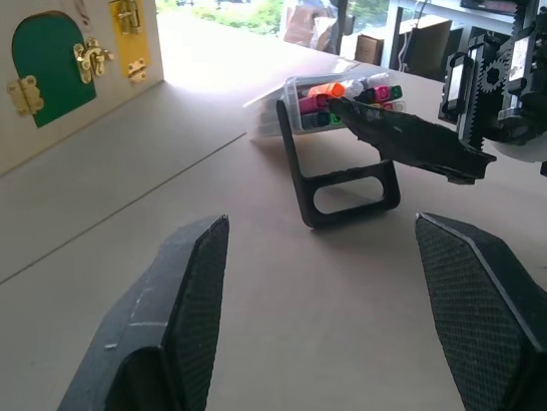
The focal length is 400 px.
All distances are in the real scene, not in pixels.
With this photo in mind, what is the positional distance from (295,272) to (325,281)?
19 millimetres

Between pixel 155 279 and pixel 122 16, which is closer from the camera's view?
pixel 155 279

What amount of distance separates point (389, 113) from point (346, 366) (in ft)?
0.41

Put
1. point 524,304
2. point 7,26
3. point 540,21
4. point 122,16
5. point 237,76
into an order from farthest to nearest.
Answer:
1. point 237,76
2. point 122,16
3. point 7,26
4. point 540,21
5. point 524,304

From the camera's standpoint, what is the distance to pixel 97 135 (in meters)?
0.35

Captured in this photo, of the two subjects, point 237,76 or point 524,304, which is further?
point 237,76

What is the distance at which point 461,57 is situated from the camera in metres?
0.20

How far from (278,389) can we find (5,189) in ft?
0.78

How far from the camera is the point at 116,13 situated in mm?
347

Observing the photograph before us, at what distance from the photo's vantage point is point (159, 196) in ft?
0.95

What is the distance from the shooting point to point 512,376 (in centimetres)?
5.9

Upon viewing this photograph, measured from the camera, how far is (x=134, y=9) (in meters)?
0.37

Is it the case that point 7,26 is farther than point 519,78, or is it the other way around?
point 7,26

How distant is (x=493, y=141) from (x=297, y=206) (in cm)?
13.8

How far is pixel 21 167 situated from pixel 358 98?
254 mm

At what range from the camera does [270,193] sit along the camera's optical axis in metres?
0.30

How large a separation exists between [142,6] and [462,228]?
38.7 centimetres

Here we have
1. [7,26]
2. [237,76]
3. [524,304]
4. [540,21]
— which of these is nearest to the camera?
[524,304]

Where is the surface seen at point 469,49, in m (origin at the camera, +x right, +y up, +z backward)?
(0.102, 0.081, -0.200)

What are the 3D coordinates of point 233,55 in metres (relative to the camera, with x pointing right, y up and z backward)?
(-0.054, 0.205, -0.541)

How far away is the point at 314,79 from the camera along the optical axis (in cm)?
27.9

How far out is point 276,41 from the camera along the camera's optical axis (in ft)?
1.93

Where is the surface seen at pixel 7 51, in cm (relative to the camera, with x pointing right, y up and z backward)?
(-17.6, 10.2, -26.5)
